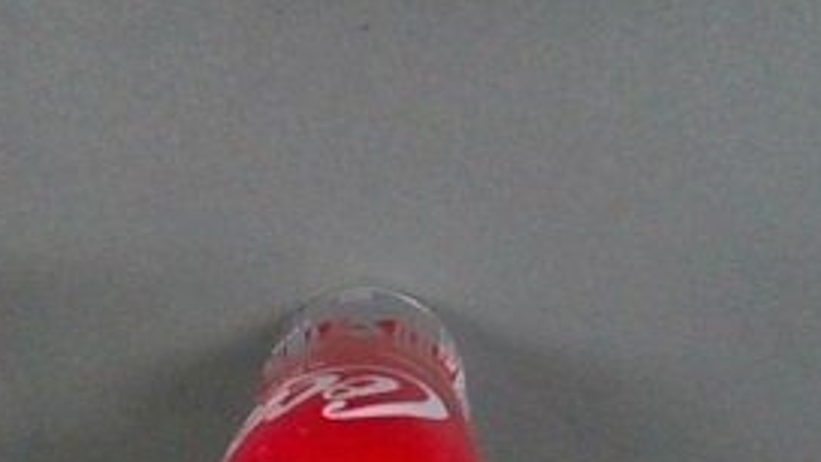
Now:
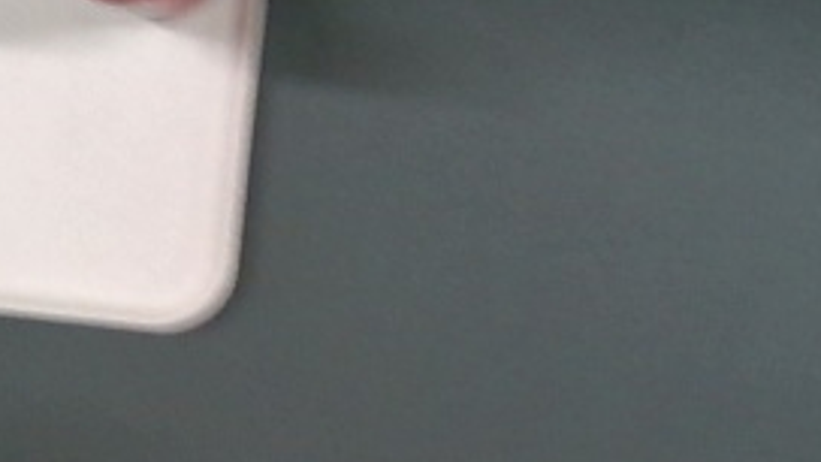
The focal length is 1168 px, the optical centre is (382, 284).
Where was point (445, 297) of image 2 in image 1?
hidden
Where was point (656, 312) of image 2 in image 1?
[688, 421]
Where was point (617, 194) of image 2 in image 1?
[588, 225]
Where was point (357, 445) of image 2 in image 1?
out of view
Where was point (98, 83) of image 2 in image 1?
out of view
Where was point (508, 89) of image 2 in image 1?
[364, 65]
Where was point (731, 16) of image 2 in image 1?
out of view
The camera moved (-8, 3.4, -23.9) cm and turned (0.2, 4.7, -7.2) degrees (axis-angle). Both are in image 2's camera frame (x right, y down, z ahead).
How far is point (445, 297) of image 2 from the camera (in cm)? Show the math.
Match in image 1: hidden, so can't triangulate
Estimated depth ≈ 55.3 cm
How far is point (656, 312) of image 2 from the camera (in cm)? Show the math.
Match in image 1: (688, 421)
Lens distortion: small
Corrected for the turn = (688, 421) rotated by (-0.2, -4.7, 7.2) degrees = (569, 453)
Disparity in y = 453 − 312 = 141 px
Pixels from centre = 453 − 284 = 169 px
Depth = (focal length × move down − pixels from centre × move ahead) / disparity = (1168 × 3.4 − 169 × (-23.9)) / 141 = (3971.2 − (-4039.1)) / 141 = 8010.3 / 141 = 56.8 cm
